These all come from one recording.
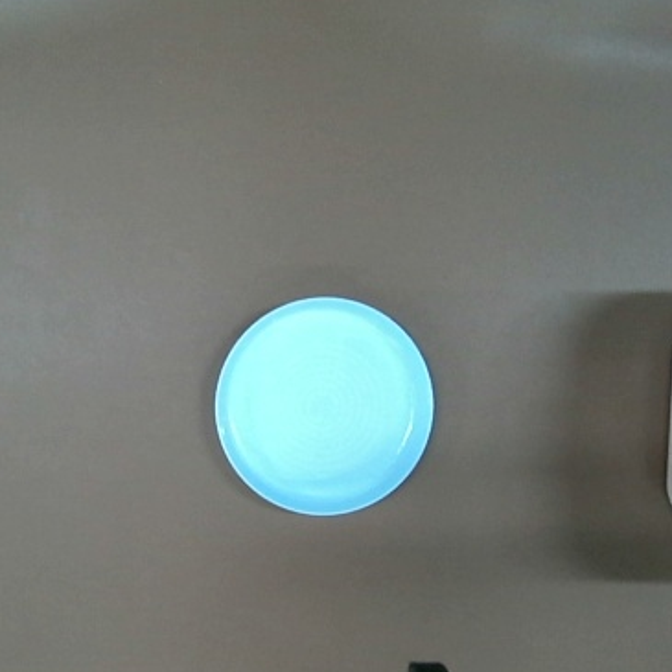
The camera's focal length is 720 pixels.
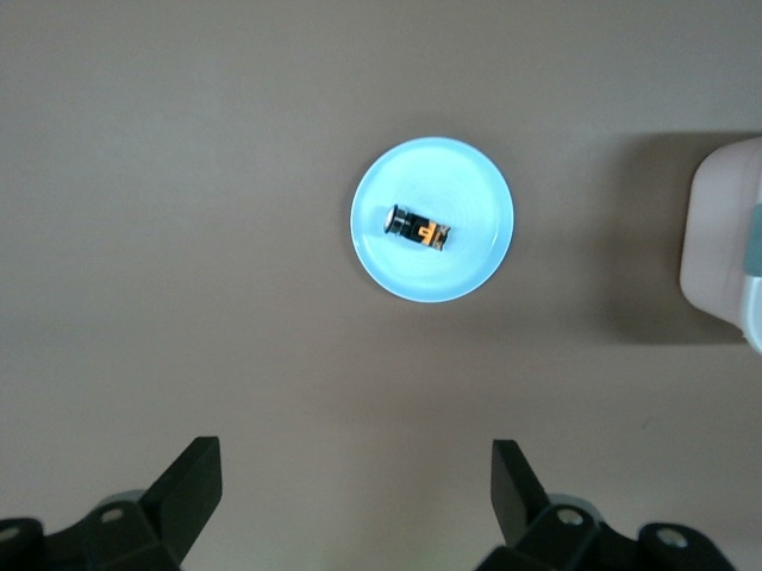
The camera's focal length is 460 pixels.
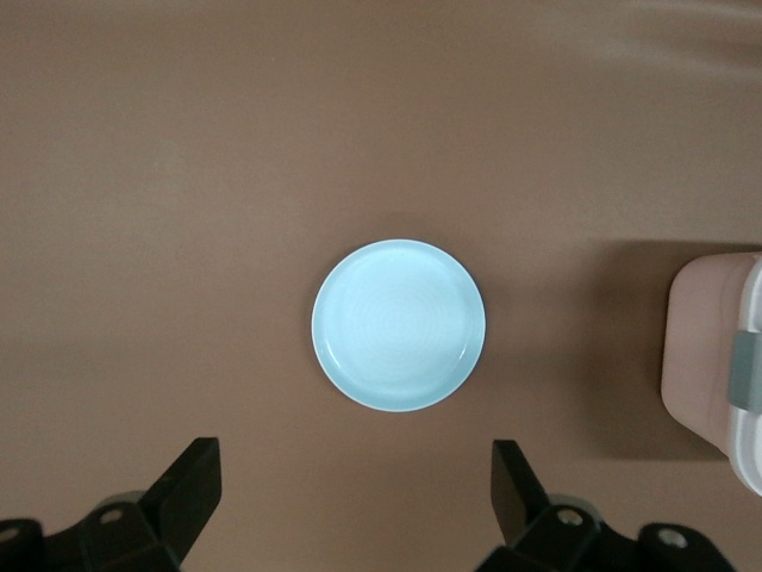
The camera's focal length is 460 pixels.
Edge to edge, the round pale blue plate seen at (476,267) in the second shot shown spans 18.7 cm.
